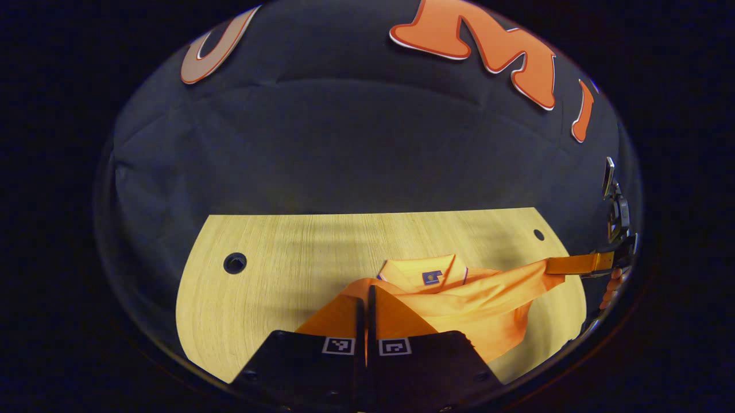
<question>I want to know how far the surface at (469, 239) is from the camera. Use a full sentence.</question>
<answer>Looking through the camera, the surface at (469, 239) is about 41.3 centimetres away.</answer>
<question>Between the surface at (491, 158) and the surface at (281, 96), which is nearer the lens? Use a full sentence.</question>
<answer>Looking at the surface at (281, 96) and the surface at (491, 158), what sits nearer the lens is the surface at (281, 96).</answer>
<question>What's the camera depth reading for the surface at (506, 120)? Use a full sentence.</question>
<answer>The distance from the camera to the surface at (506, 120) is 23.6 centimetres.</answer>
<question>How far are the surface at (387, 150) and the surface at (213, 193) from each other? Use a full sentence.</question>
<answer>Between the surface at (387, 150) and the surface at (213, 193), the distance is 38.9 centimetres.</answer>
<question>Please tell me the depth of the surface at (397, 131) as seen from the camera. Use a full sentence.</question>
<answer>The distance between the camera and the surface at (397, 131) comes out to 26.1 centimetres.</answer>
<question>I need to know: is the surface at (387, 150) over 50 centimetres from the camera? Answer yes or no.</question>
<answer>No.</answer>
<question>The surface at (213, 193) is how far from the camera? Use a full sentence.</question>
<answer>The picture puts the surface at (213, 193) at a depth of 31.0 centimetres.</answer>
